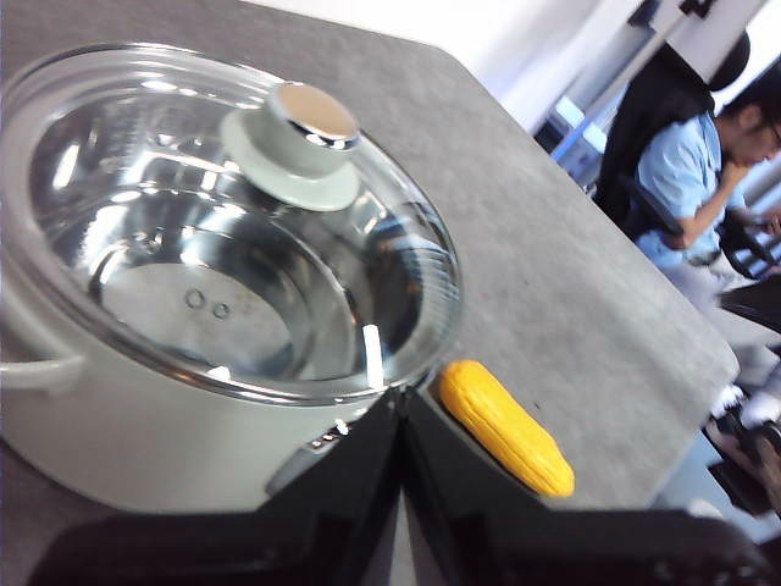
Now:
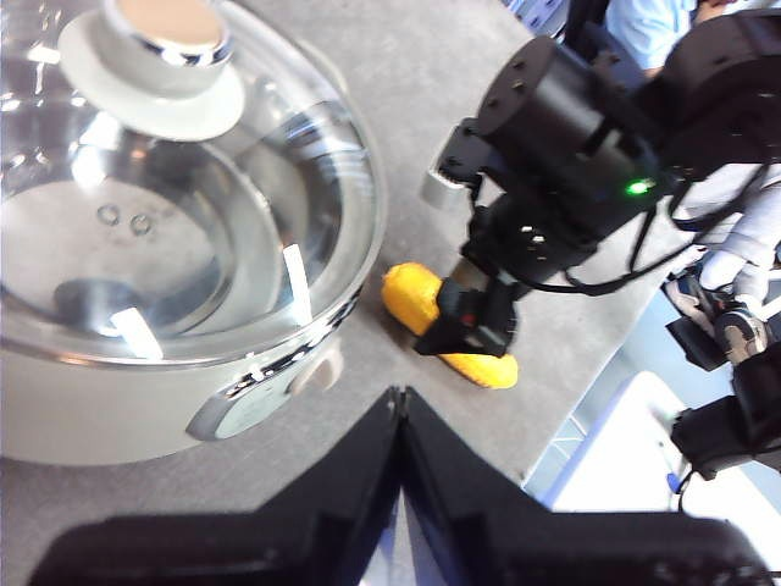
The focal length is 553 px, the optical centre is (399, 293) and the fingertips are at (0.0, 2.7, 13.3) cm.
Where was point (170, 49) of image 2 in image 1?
[314, 133]
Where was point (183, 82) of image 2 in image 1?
[317, 162]
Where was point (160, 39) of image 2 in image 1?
[308, 125]
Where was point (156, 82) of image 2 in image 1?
[295, 160]
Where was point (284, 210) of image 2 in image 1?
[362, 300]
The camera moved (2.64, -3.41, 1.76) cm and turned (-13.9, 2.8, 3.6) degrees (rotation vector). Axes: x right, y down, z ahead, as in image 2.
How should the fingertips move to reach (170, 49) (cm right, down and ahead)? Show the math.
In image 1: (314, 133)
Lens distortion: small
Without the rotation = (314, 133) rotated by (13.9, -2.8, -3.6) degrees = (259, -22)
Parallax in x = 259 − 170 = 89 px
Pixels from centre = 259 − 399 = -140 px
Depth = (focal length × move right − pixels from centre × move ahead) / parallax = (553 × 2.64 − (-140) × 1.76) / 89 = (1459.92 − (-246.4)) / 89 = 1706.32 / 89 = 19.2 cm
Right of the camera = (x − centre x) × depth / focal length = (170 − 399) × 19.2 / 553 = -8.0 cm
Down from the camera = (y − centre y) × depth / focal length = (49 − 293) × 19.2 / 553 = -8.5 cm
Offset = (right, down, depth) − fingertips = (-8.0, -8.5, 19.2) − (0.0, 2.7, 13.3) = (-8.0, -11.2, 5.9) cm
Between the fingers? no
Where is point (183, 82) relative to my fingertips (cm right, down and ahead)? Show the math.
In image 1: (317, 162)
Lens distortion: small
Without the rotation = (317, 162) rotated by (13.9, -2.8, -3.6) degrees = (267, 14)
Parallax in x = 267 − 183 = 84 px
Pixels from centre = 267 − 399 = -132 px
Depth = (focal length × move right − pixels from centre × move ahead) / parallax = (553 × 2.64 − (-132) × 1.76) / 84 = (1459.92 − (-232.32)) / 84 = 1692.24 / 84 = 20.1 cm
Right of the camera = (x − centre x) × depth / focal length = (183 − 399) × 20.1 / 553 = -7.9 cm
Down from the camera = (y − centre y) × depth / focal length = (82 − 293) × 20.1 / 553 = -7.7 cm
Offset = (right, down, depth) − fingertips = (-7.9, -7.7, 20.1) − (0.0, 2.7, 13.3) = (-7.9, -10.4, 6.8) cm
Between the fingers? no
